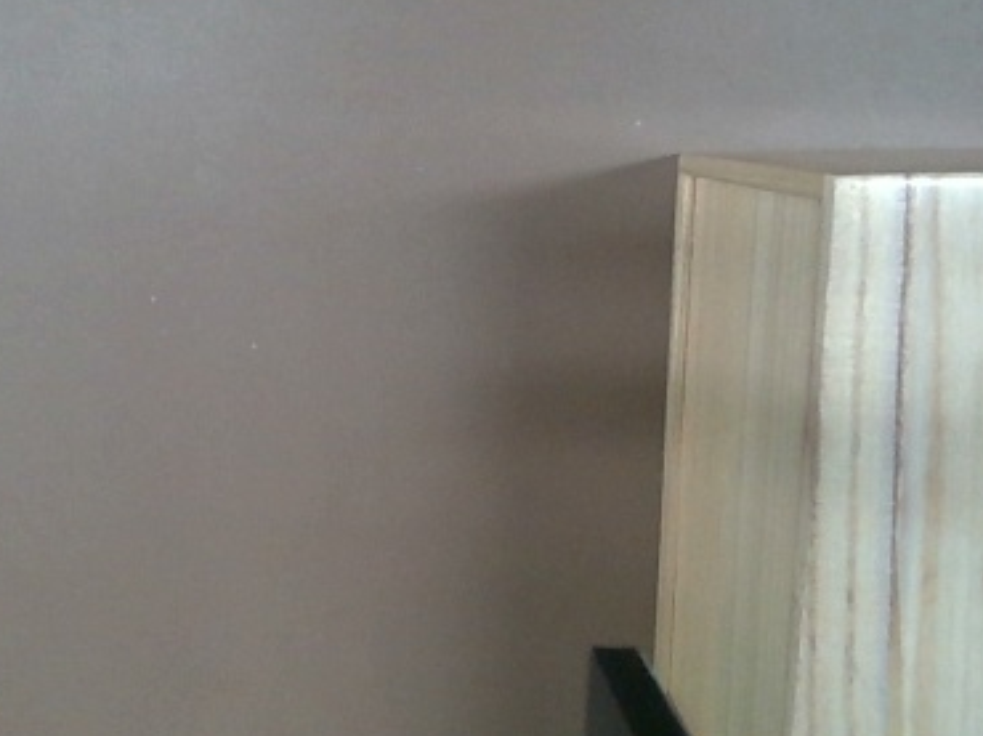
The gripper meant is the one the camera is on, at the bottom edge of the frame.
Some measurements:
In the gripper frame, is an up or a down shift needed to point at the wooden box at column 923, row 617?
down

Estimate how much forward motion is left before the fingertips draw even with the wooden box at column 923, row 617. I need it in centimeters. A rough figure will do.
25 centimeters

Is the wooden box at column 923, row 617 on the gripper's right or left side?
right

